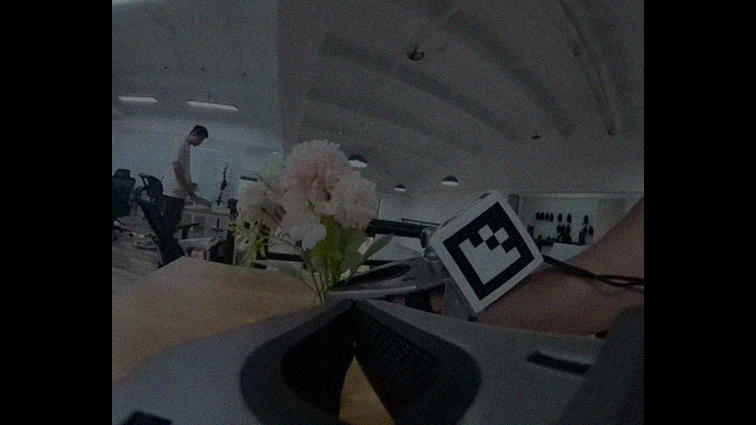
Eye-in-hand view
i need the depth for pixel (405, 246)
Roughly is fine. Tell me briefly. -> Estimated at 7.1 metres.
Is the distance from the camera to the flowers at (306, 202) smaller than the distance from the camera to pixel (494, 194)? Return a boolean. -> False
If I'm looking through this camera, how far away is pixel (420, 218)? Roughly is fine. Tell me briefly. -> The depth is 6.6 metres.
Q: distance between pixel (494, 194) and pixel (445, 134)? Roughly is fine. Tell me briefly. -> 6.0 metres or so.
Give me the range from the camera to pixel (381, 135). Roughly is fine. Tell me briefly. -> Around 5.5 metres.
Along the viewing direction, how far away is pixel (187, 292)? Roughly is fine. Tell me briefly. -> Roughly 0.4 metres from the viewpoint.
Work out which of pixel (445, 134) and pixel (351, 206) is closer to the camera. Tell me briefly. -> Closer: pixel (351, 206)
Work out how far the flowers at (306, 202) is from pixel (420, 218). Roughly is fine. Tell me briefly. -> I'd say 6.6 metres.
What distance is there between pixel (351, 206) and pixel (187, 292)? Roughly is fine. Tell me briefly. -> approx 0.6 metres
